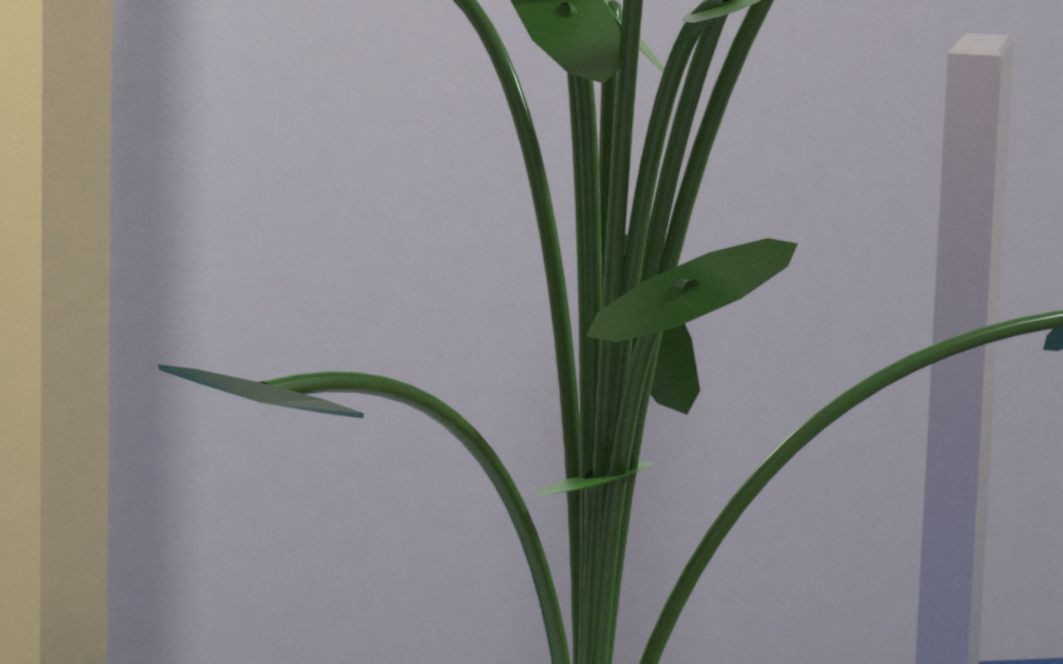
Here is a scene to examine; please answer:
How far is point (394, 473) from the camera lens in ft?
12.539

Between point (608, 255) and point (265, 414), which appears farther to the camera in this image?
point (265, 414)

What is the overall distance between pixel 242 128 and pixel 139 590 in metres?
0.520

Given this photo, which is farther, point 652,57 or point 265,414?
point 265,414

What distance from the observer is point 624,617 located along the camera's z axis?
392.0cm

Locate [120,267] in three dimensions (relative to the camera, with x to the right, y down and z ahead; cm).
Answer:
(-44.1, -6.9, 370.4)

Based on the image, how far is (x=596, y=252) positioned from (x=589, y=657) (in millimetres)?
87

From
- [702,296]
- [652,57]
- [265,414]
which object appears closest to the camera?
[702,296]

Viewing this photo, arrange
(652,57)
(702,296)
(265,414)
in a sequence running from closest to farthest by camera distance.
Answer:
(702,296) < (652,57) < (265,414)

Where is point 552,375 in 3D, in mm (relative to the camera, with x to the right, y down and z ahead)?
(24, 49, 3844)

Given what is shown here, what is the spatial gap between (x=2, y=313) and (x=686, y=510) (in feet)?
3.291

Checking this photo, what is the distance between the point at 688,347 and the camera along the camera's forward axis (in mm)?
741

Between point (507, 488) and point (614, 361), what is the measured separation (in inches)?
1.52

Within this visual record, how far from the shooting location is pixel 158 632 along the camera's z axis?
3.792 metres

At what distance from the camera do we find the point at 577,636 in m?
0.736

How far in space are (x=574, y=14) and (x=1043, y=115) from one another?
328.2 centimetres

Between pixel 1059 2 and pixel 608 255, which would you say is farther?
pixel 1059 2

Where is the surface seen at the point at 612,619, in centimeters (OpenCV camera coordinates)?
(1.7, 6.1, 73.2)

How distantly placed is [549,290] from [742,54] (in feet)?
0.223

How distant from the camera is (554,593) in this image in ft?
2.347

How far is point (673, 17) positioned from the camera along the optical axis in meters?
3.799

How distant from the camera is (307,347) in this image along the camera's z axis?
3.771 m

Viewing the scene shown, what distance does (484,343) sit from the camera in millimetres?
3818
